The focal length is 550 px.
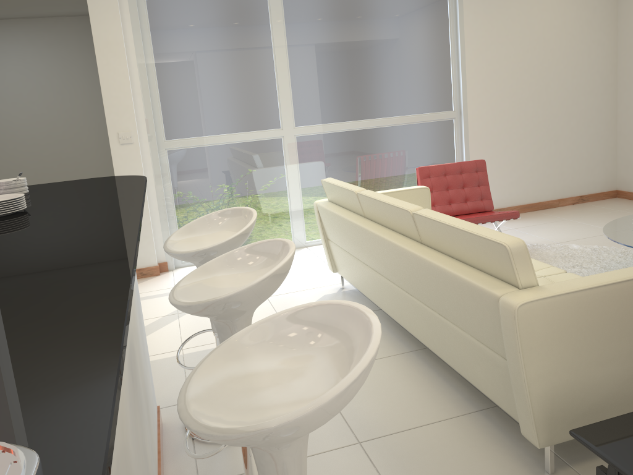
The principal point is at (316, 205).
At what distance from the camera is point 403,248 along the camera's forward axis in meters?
2.74

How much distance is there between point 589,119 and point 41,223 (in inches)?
257

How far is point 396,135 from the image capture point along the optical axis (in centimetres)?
597

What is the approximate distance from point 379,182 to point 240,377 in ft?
16.0

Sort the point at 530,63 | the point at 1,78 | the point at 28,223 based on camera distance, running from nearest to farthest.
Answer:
the point at 28,223, the point at 530,63, the point at 1,78

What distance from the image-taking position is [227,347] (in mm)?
1317

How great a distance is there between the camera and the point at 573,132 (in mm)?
6534

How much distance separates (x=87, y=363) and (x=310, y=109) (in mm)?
5182

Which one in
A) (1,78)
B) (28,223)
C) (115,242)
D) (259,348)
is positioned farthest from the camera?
(1,78)

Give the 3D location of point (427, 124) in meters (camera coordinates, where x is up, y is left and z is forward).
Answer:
(0.90, -1.23, 6.05)

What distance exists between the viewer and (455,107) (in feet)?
20.0

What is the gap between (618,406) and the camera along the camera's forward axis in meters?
2.09

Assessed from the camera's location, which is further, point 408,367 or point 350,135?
point 350,135

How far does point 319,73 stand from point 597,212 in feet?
11.5

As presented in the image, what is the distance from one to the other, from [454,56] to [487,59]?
383 mm

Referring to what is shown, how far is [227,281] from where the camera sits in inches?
76.3

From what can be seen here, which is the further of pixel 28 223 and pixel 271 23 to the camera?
pixel 271 23

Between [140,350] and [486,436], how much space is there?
4.95 feet

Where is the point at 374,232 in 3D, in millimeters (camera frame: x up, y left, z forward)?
(-154, -332, 3110)

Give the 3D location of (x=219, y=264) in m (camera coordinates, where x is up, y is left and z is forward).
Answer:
(-0.22, 0.36, 2.04)

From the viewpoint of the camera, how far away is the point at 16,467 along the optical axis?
0.37 metres

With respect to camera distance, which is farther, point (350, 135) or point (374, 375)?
point (350, 135)

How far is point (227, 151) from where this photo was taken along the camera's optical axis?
18.0ft
